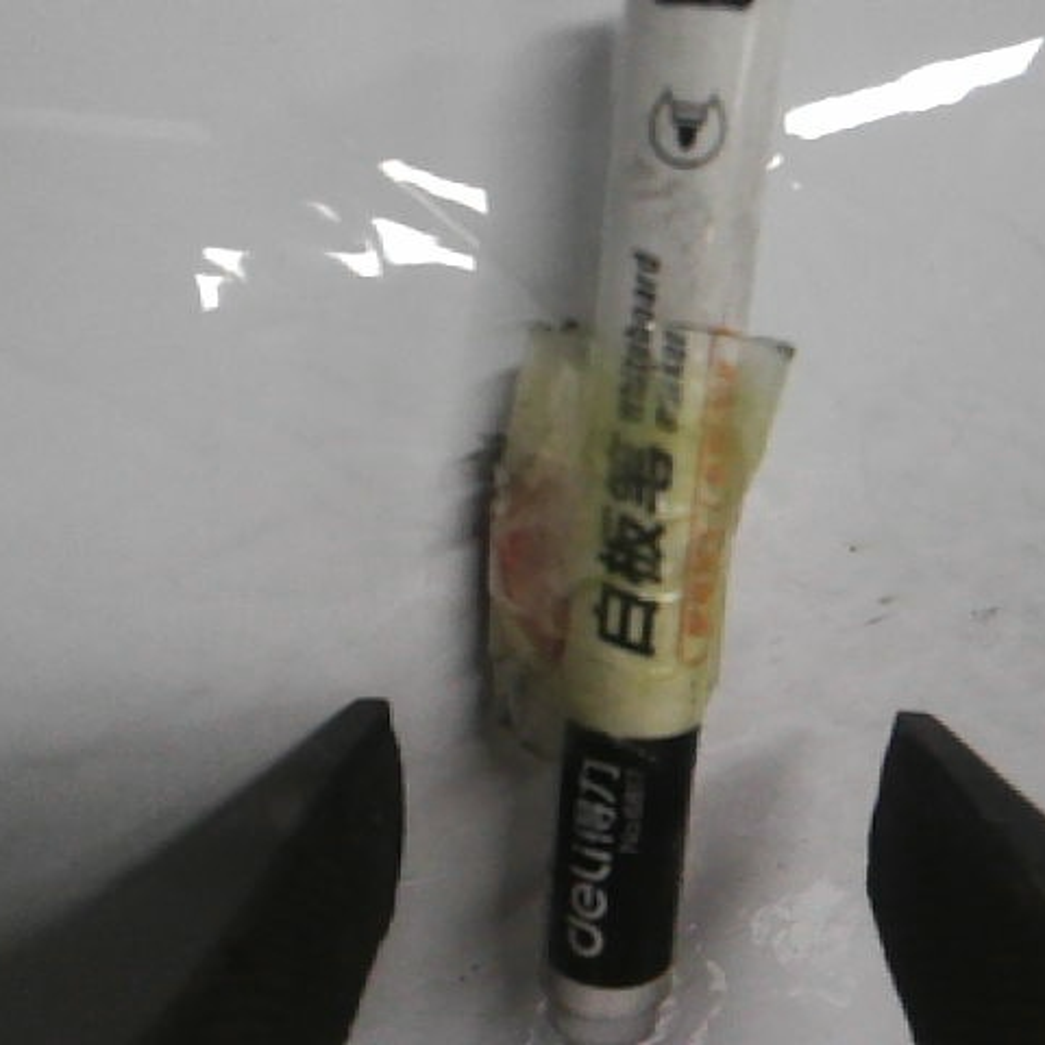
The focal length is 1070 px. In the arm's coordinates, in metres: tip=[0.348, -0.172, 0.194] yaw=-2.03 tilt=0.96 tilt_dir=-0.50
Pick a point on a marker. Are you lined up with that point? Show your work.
Marker: pixel (649, 547)
Where the gripper would land if it went straight down: (635, 784)
Error right in the image ≈ -0.002 m
Error up in the image ≈ 0.009 m
Image right, in the arm's axes = (cos(yaw), sin(yaw)) = (cos(-2.03), sin(-2.03)) = (-0.443, -0.896)
Image up, in the arm's axes = (-sin(yaw), cos(yaw)) = (0.896, -0.443)
Move = error right × image right + error up × image up = -0.002 × (-0.443, -0.896) + 0.009 × (0.896, -0.443) = (0.009, -0.002) m
New position = tip + move = (0.348, -0.172) + (0.009, -0.002) = (0.357, -0.174) m
Distance to move = √(0.009² + (-0.002)²) = 0.009 m
Lined up (within 0.02 m)? 0.009 < 0.02, so yes
